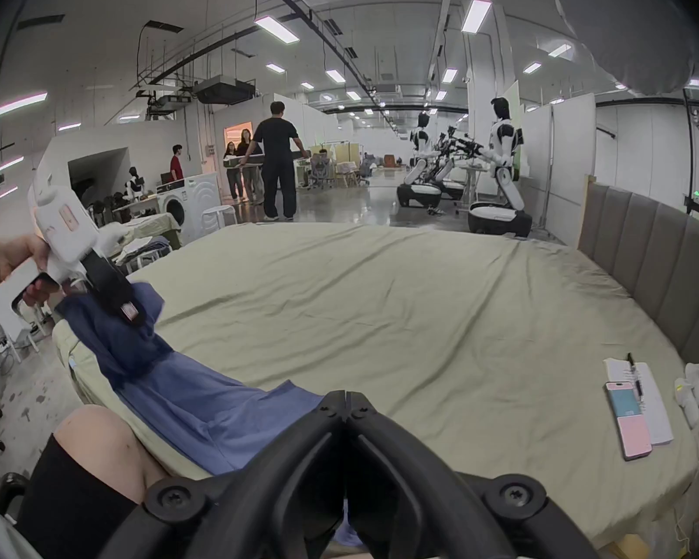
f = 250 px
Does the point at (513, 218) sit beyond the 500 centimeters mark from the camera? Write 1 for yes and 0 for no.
0
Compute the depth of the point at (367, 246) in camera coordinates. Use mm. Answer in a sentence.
The estimated depth of the point at (367, 246) from the camera is 902 millimeters.
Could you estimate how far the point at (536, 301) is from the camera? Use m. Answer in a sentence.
From the lens, the point at (536, 301) is about 0.526 meters away.
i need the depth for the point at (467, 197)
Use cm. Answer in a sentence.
From the lens, the point at (467, 197) is about 466.9 centimeters away.
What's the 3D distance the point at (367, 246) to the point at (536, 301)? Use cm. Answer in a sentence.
Between the point at (367, 246) and the point at (536, 301), the distance is 58.8 centimeters.
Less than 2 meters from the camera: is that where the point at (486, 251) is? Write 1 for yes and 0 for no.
1
